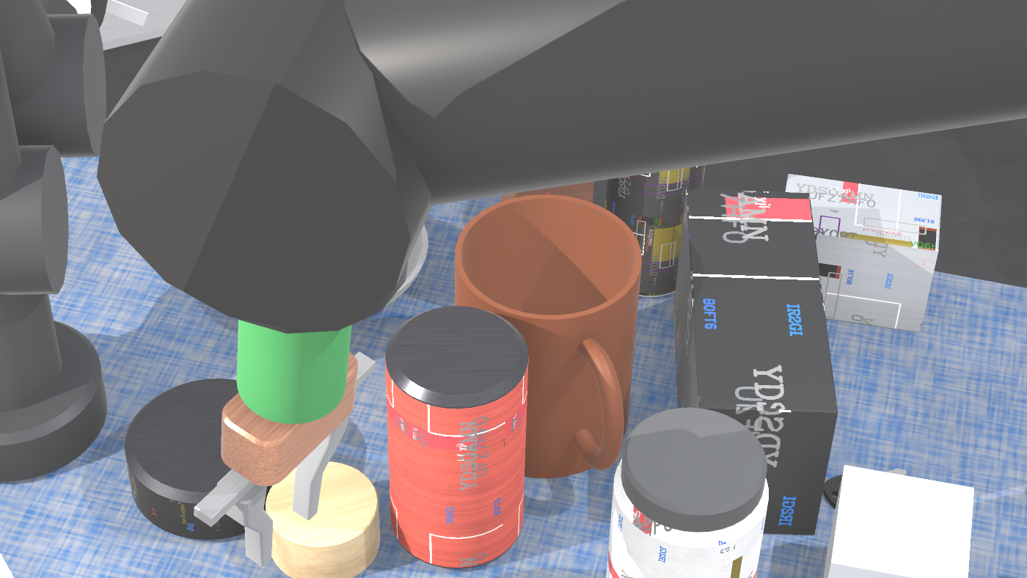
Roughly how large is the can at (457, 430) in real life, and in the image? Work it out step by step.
Actual size ≈ 13.2 cm
Edges: (457, 306), (457, 568)
Apparent size = 568 − 306 = 262 px
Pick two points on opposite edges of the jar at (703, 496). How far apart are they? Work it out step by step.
Actual size ≈ 6.7 cm
Edges: (613, 489), (767, 502)
Apparent size = √((767 − 613)² + (502 − 489)²) = 155 px
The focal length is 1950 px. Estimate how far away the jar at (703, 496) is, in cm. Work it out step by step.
Distance from the camera = focal length × actual size / apparent size = 1950 × 6.7 / 155 = 84.3 cm
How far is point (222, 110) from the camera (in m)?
0.570
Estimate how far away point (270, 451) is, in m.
0.720
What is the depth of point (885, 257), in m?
1.055
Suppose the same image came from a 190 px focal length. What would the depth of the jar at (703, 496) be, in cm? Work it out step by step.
Distance from the camera = focal length × actual size / apparent size = 190 × 6.7 / 155 = 8.2 cm
